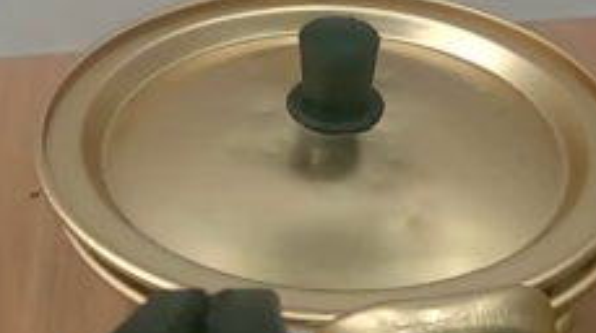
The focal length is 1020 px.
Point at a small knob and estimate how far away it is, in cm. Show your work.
Location: (337, 100)
Opposite edges: (335, 16), (335, 133)
Span in the image = 133 - 16 = 117 px
Physical span ≈ 3.3 cm
Depth = focal length · physical span / span in the image = 1020 · 3.3 / 117 = 28.8 cm
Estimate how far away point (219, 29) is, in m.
0.344
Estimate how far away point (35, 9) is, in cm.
48.4
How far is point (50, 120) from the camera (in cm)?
29.2
